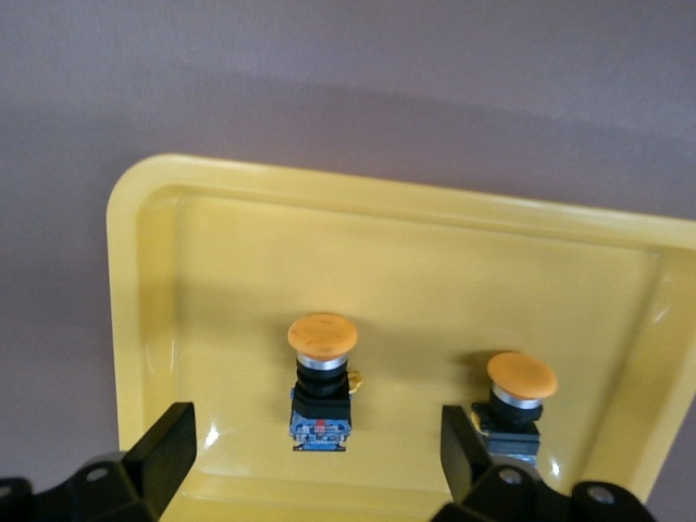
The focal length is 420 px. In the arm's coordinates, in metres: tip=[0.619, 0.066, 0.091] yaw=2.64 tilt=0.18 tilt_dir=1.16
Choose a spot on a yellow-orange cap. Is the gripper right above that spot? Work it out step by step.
Yellow-orange cap: at (322, 336)
Spot straight below the gripper: (327, 335)
Offset right in the picture: about -0.003 m
Offset up in the picture: about -0.001 m
Picture right, in the arm's axes = (cos(yaw), sin(yaw)) = (cos(2.64), sin(2.64)) = (-0.877, 0.481)
Picture up, in the arm's axes = (-sin(yaw), cos(yaw)) = (-0.481, -0.877)
Move = offset right * picture right + offset up * picture up = -0.003 * (-0.877, 0.481) + (-0.001) * (-0.481, -0.877) = (0.003, -0.001) m
Goal = tip + move = (0.619, 0.066) + (0.003, -0.001) = (0.622, 0.065) m
Distance to move = sqrt(0.003^2 + (-0.001)^2) = 0.003 m
Lined up (within 0.02 m)? 0.003 < 0.02, so yes
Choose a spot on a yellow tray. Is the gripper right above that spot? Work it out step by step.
Yellow tray: at (448, 277)
Spot straight below the gripper: (327, 335)
Offset right in the picture: about 0.072 m
Offset up in the picture: about 0.023 m
Picture right, in the arm's axes = (cos(yaw), sin(yaw)) = (cos(2.64), sin(2.64)) = (-0.877, 0.481)
Picture up, in the arm's axes = (-sin(yaw), cos(yaw)) = (-0.481, -0.877)
Move = offset right * picture right + offset up * picture up = 0.072 * (-0.877, 0.481) + 0.023 * (-0.481, -0.877) = (-0.074, 0.014) m
Goal = tip + move = (0.619, 0.066) + (-0.074, 0.014) = (0.545, 0.080) m
Distance to move = sqrt((-0.074)^2 + 0.014^2) = 0.075 m
Lined up (within 0.02 m)? 0.075 >= 0.02, so no
